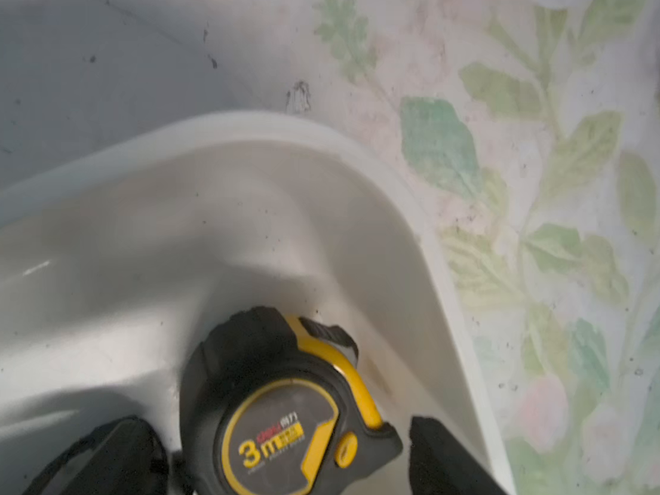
[request] Would the gripper still be short of the tape measure at pixel <284, 433> after advancing 1.3 in in the direction it points? True or false?
[reply] false
[request] does the gripper's pointing line pass within 2 in of the tape measure at pixel <284, 433>
True or false?
[reply] true
